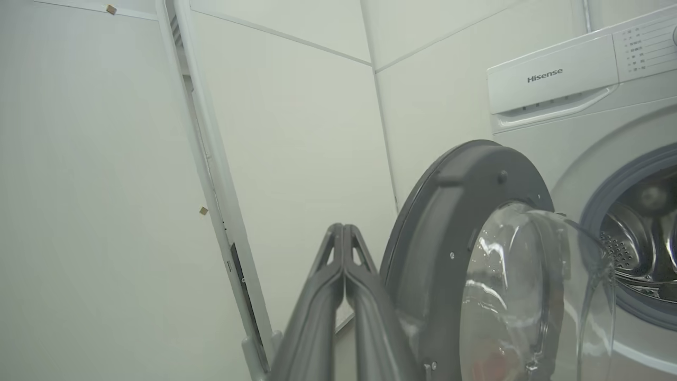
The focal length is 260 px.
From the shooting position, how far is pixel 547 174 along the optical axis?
474 millimetres
